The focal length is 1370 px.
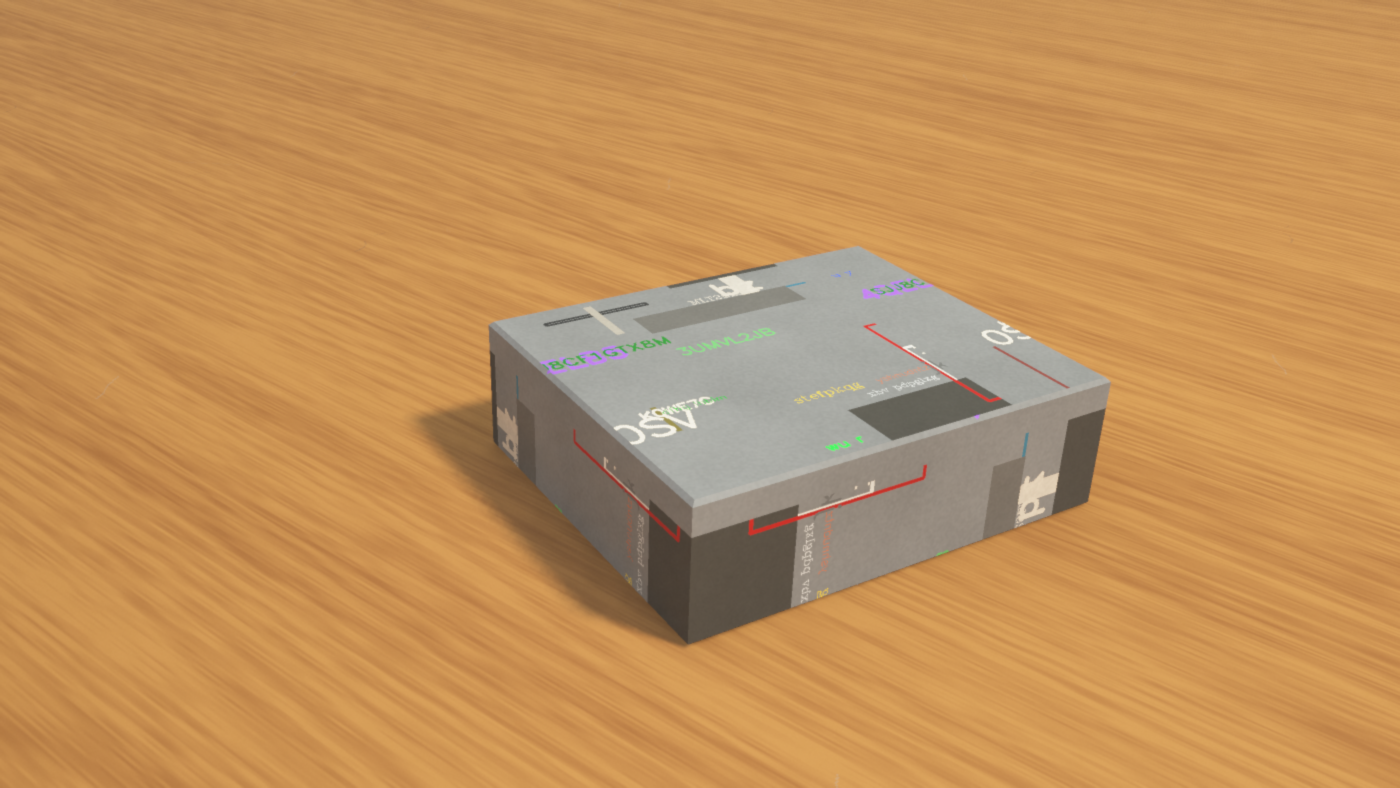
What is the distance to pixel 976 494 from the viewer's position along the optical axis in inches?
9.43

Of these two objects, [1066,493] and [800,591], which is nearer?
[800,591]

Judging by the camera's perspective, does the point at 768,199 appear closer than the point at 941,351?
No

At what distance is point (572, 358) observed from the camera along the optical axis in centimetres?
24.6

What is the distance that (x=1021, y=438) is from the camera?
240mm

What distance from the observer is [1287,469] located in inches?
10.78

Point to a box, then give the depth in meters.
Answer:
(788, 430), 0.225 meters

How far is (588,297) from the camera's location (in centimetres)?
33.9

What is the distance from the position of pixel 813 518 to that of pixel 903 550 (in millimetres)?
24

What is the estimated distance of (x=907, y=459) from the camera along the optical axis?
0.741ft

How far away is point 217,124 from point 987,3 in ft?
1.282

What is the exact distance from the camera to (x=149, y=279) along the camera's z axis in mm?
340

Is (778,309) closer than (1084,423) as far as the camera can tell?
No

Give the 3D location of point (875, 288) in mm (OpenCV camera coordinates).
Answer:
(36, -22, 280)

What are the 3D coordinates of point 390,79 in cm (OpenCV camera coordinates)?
(-11.6, -11.8, 51.5)

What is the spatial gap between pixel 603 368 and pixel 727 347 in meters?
0.024

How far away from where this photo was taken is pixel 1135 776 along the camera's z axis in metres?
0.194

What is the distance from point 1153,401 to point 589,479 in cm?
13.5
